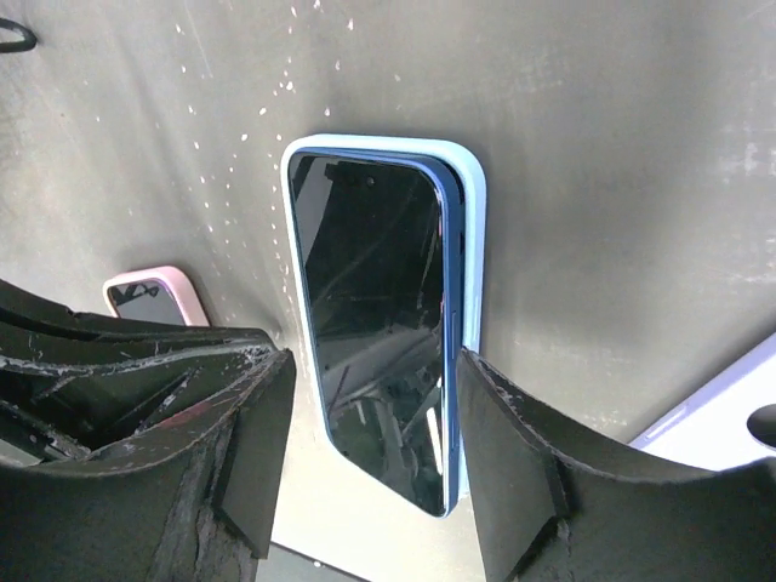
Query: To slide the pink-rimmed phone at pixel (160, 296) away from the centre of the photo, which side of it should I push, left or right?
Result: right
Query: If this image were shown on a transparent display and viewed from its front, is the dark blue phone at pixel (378, 215) to the left or right of the pink-rimmed phone at pixel (160, 296)?
Result: right
Query: Were the two exactly the same model, which would appear tinier in this gripper's view, the dark blue phone at pixel (378, 215) or the pink-rimmed phone at pixel (160, 296)?
Result: the pink-rimmed phone
